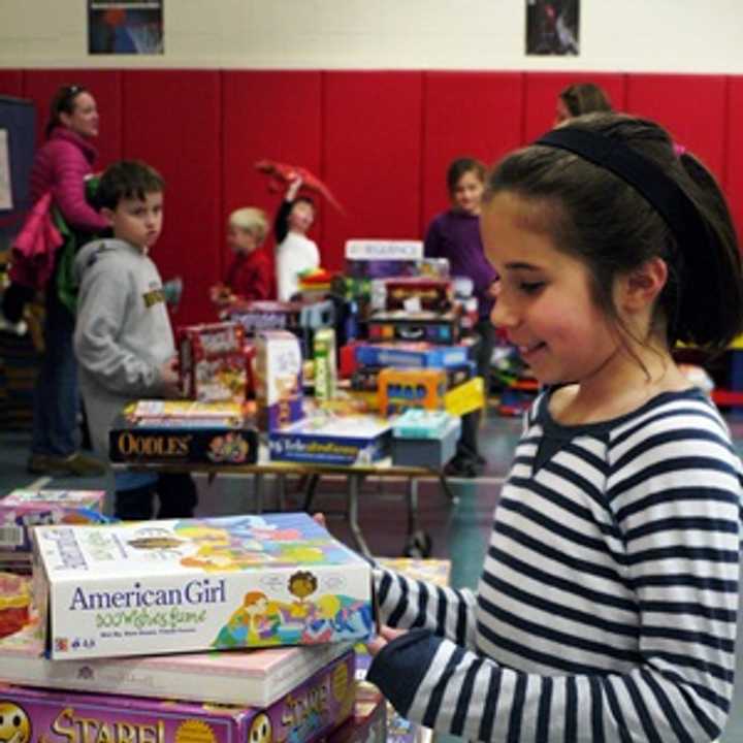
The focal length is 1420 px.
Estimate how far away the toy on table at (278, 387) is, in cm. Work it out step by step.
Edges: (277, 330), (280, 428)
Actual size ≈ 26.4 cm
Apparent size = √((280 - 277)² + (428 - 330)²) = 98 px
Distance from the camera = focal length · actual size / apparent size = 1420 · 26.4 / 98 = 382.5 cm
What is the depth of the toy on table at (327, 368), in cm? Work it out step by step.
Edges: (324, 328), (326, 400)
Actual size ≈ 21.6 cm
Apparent size = √((326 - 324)² + (400 - 328)²) = 72 px
Distance from the camera = focal length · actual size / apparent size = 1420 · 21.6 / 72 = 426.0 cm
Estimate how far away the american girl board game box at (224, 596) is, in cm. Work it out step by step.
Edges: (36, 594), (370, 573)
Actual size ≈ 32.7 cm
Apparent size = √((370 - 36)² + (594 - 573)²) = 335 px
Distance from the camera = focal length · actual size / apparent size = 1420 · 32.7 / 335 = 138.6 cm
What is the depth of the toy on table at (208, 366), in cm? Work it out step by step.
Edges: (213, 322), (213, 401)
Actual size ≈ 21.9 cm
Apparent size = 401 - 322 = 79 px
Distance from the camera = focal length · actual size / apparent size = 1420 · 21.9 / 79 = 393.6 cm
